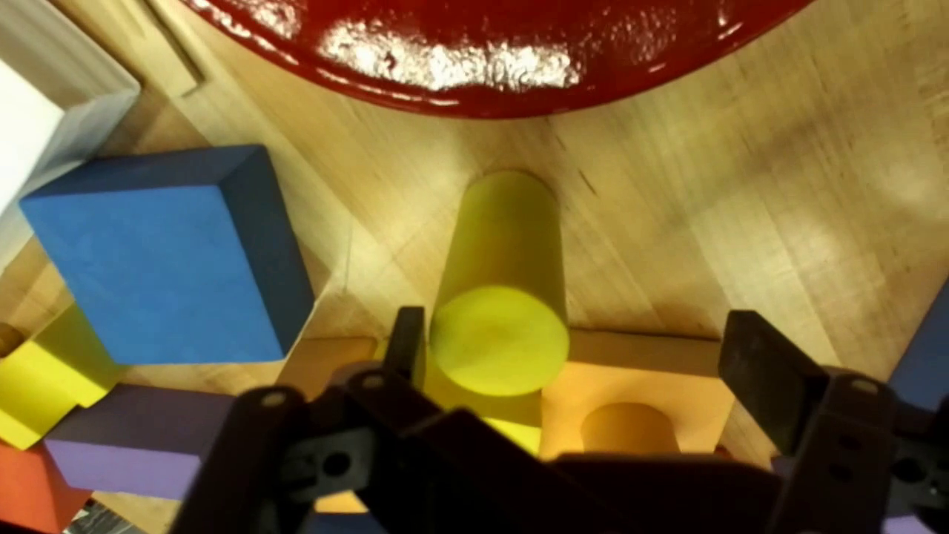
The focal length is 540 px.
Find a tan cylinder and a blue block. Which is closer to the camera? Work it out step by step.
Tan cylinder: pixel (626, 431), depth ≈ 21.4 cm
Blue block: pixel (170, 274), depth ≈ 19.2 cm
Compare the depths: 19.2 < 21.4
Answer: blue block
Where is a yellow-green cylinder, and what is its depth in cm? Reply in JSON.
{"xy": [500, 342], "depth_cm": 14.4}
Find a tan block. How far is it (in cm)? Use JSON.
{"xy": [700, 392], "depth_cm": 21.5}
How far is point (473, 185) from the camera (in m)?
0.200
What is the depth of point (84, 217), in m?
0.183
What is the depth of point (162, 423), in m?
0.264
